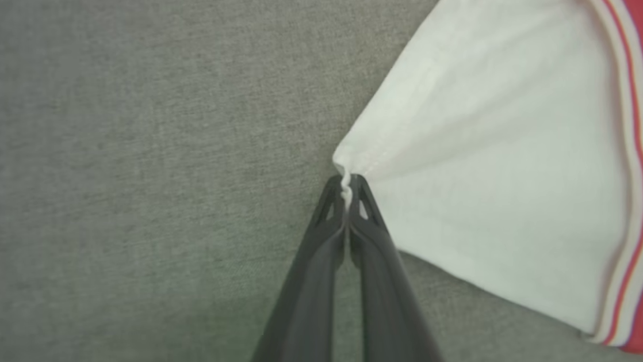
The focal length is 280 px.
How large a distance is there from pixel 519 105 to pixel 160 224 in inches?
6.00

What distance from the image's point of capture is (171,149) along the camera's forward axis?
111 mm

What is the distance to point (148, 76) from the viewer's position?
0.373 ft

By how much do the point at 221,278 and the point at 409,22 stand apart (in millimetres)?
130

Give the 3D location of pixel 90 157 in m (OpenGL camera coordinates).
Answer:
(-0.090, 0.009, -0.111)

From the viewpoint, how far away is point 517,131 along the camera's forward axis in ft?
0.369

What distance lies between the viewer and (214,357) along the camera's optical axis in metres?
0.107

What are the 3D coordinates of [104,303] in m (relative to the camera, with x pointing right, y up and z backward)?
(-0.080, -0.045, -0.107)

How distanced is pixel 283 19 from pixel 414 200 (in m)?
0.093

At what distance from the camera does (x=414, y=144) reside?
0.362 feet

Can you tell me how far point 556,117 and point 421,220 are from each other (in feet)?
0.246

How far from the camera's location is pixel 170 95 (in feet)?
0.370

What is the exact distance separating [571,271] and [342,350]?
10.0cm

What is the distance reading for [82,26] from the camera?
116mm

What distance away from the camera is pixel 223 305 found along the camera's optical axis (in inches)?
4.24

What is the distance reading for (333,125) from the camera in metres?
0.112

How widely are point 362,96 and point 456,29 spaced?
5.2cm

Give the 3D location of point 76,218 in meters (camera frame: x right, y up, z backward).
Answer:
(-0.093, -0.014, -0.109)
